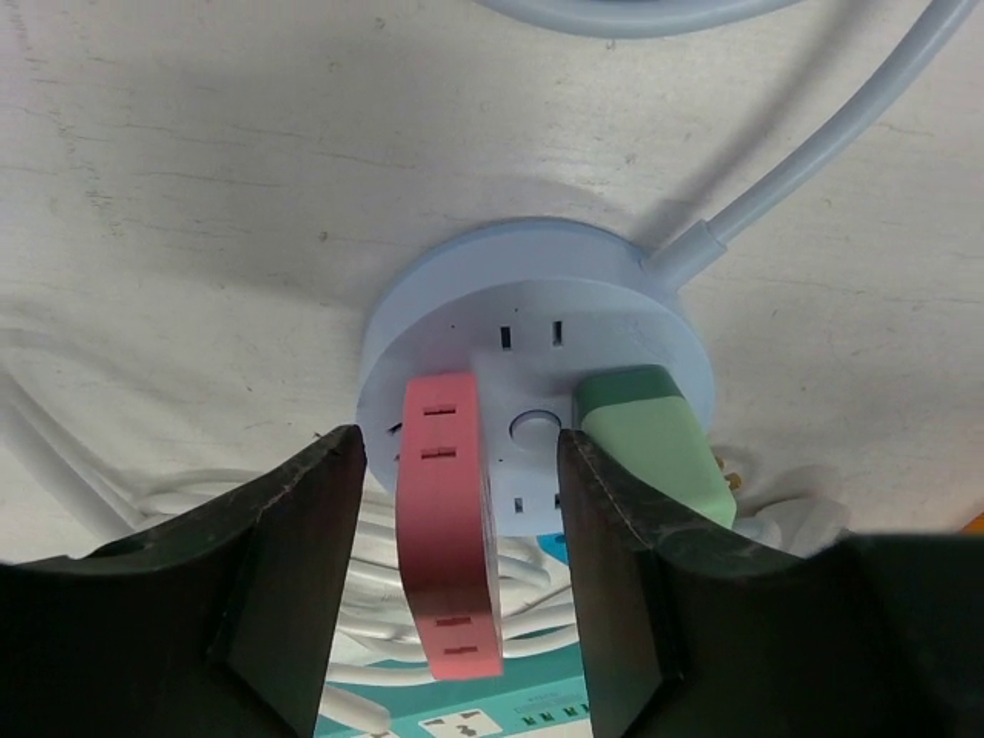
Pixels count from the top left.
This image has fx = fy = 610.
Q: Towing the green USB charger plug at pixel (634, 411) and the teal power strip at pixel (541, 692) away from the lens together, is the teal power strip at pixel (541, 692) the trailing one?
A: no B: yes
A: A
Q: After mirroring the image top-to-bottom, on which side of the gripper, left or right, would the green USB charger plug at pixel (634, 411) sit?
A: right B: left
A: A
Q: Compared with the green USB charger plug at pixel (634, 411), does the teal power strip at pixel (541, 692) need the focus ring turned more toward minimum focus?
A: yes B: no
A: B
